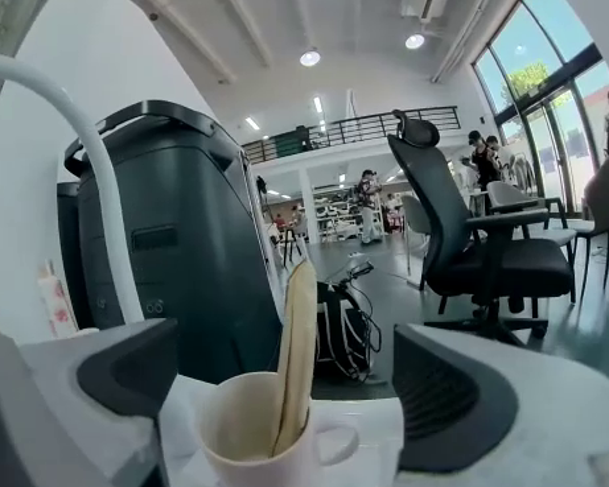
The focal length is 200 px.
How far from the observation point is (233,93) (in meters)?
4.716

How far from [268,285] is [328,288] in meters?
0.244

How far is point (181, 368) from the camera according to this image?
392 millimetres

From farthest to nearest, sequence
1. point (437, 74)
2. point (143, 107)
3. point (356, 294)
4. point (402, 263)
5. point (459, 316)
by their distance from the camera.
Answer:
point (437, 74), point (402, 263), point (459, 316), point (356, 294), point (143, 107)

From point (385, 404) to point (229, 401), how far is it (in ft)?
0.481

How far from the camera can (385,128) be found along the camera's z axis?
486.0 centimetres

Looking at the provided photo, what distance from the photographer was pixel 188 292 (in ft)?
1.287

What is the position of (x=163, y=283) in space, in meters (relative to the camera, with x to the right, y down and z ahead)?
(-0.308, 0.092, 0.376)

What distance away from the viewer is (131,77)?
1.133 m

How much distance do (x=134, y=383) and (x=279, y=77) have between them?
640.1 cm

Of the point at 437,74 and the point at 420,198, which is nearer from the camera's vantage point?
the point at 420,198

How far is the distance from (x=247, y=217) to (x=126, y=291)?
502 millimetres

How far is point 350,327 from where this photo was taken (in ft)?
2.481

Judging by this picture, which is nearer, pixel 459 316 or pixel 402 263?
pixel 459 316

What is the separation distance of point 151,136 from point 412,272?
2.299 metres

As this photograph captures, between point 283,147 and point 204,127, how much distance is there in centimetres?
558.7

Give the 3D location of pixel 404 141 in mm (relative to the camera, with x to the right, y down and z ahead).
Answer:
(430, -420, 738)

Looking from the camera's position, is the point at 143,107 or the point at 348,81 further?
the point at 348,81

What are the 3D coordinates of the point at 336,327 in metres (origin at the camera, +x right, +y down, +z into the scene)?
(0.125, 0.330, 0.751)

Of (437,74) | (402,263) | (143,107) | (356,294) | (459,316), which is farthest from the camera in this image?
(437,74)

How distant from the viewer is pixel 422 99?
14.663ft

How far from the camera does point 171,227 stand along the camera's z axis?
0.375m

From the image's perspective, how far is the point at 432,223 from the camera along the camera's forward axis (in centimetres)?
68.3
